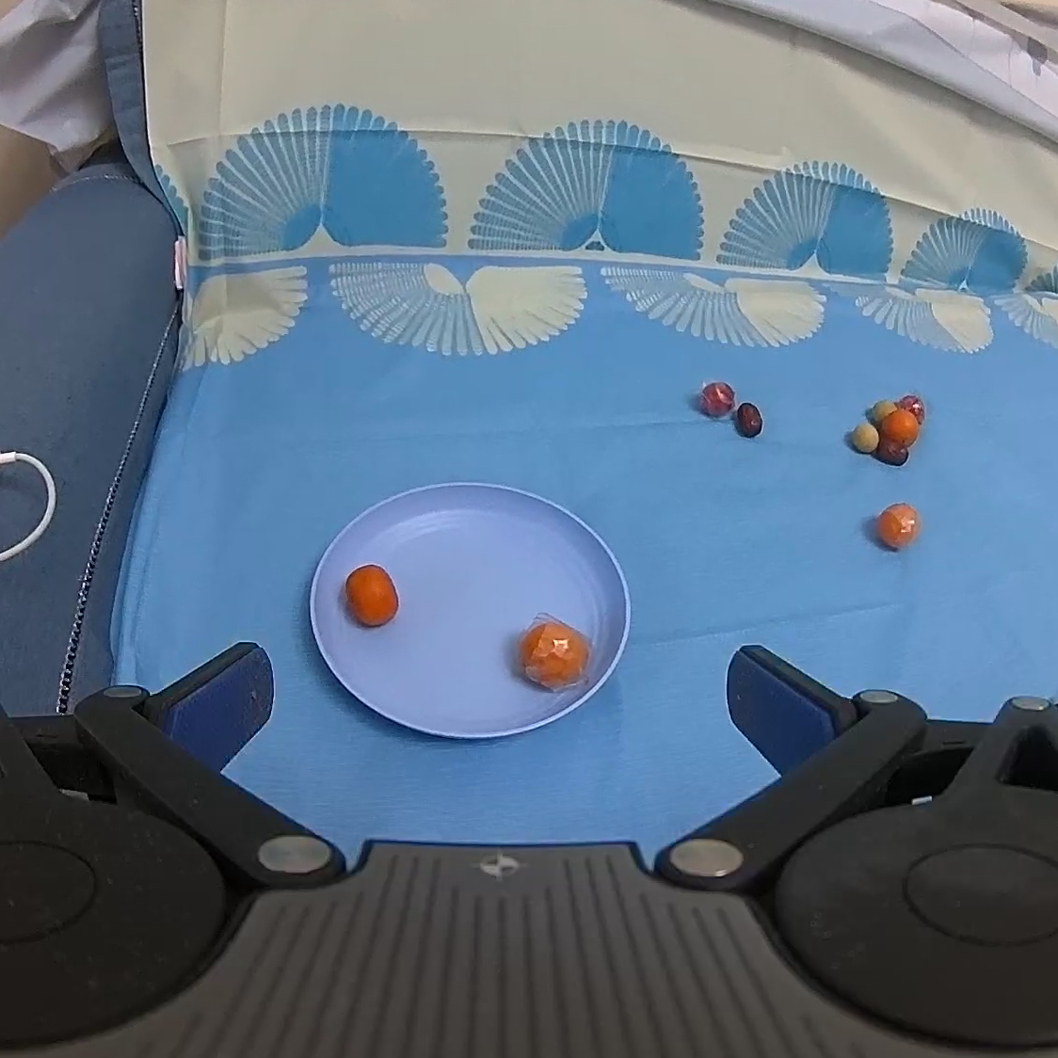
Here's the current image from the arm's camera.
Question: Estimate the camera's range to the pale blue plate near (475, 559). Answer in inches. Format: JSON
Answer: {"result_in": 18.8}

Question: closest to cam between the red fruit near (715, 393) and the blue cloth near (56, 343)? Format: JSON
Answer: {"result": "blue cloth"}

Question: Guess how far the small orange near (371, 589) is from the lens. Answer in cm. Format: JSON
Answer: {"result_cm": 42.1}

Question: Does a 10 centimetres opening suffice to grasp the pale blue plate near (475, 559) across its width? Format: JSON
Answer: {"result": false}

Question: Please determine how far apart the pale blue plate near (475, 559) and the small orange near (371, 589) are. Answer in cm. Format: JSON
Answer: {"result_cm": 8.5}

